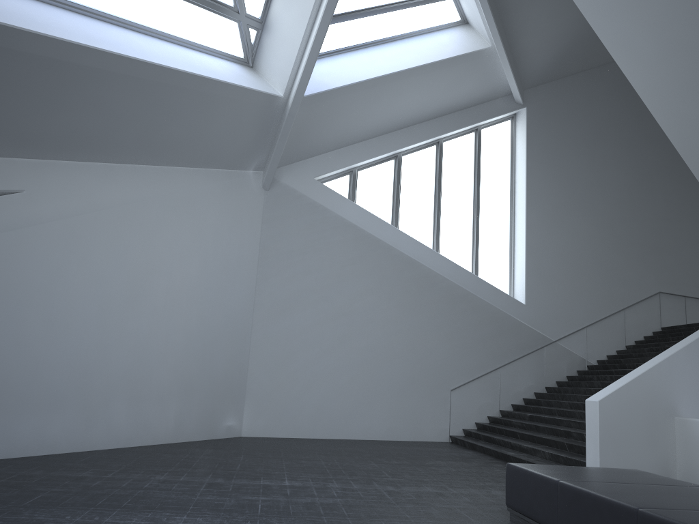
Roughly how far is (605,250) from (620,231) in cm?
92

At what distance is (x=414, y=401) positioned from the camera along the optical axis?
1485 cm

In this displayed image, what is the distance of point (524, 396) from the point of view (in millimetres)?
16189

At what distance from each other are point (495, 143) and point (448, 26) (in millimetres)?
4007

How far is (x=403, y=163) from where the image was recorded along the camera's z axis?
54.2 feet

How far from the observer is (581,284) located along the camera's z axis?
693 inches

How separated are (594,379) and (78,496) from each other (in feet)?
42.7

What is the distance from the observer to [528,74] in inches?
680

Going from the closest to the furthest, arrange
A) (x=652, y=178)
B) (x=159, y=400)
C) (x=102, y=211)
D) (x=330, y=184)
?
(x=102, y=211), (x=159, y=400), (x=330, y=184), (x=652, y=178)

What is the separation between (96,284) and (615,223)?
15.2 m

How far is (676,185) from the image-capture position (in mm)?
19930

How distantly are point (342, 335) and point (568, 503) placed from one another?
31.3ft

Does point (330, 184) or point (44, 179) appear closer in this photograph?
point (44, 179)

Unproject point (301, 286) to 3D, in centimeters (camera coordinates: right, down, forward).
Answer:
(-112, 58, 1415)

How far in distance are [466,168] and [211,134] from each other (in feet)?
27.3

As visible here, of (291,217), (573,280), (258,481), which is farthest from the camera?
(573,280)

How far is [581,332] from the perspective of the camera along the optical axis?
17.3 m

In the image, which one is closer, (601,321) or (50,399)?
(50,399)

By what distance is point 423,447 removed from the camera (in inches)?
519

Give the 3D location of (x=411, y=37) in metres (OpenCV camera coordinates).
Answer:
(1.53, -5.52, 14.86)

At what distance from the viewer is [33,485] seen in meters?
6.46

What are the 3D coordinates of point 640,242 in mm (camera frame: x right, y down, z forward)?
(9064, -606, 18847)

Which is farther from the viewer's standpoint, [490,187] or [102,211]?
[490,187]
